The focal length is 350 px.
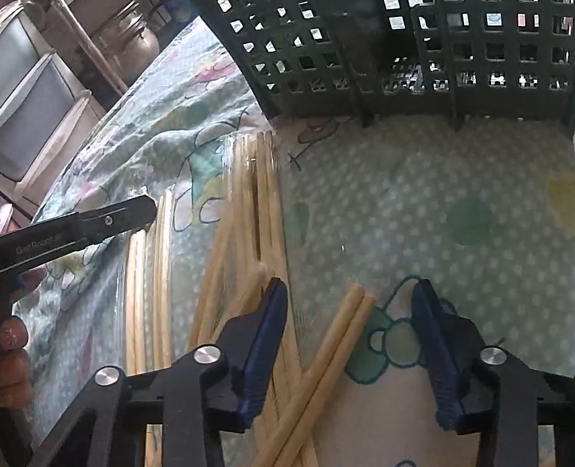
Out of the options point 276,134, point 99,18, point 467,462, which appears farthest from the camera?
point 99,18

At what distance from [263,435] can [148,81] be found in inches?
16.15

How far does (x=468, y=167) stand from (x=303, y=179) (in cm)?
7.9

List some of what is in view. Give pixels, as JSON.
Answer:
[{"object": "basket", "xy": [409, 1]}]

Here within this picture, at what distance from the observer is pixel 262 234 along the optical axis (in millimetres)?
160

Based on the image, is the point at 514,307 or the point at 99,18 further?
the point at 99,18

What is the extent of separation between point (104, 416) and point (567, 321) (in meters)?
0.14

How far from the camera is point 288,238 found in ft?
0.52

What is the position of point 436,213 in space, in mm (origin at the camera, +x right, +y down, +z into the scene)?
(59, -8, 130)

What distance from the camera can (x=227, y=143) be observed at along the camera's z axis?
0.716 ft

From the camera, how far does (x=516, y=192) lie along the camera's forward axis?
117 mm

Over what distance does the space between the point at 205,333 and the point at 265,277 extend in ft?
0.13

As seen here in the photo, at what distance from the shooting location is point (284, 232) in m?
0.16

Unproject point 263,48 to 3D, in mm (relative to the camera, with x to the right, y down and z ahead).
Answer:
(-15, -93, 159)

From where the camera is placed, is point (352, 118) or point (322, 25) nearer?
point (322, 25)

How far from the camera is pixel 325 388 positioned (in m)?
0.11

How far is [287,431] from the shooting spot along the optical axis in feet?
0.36

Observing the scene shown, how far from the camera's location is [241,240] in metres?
0.17
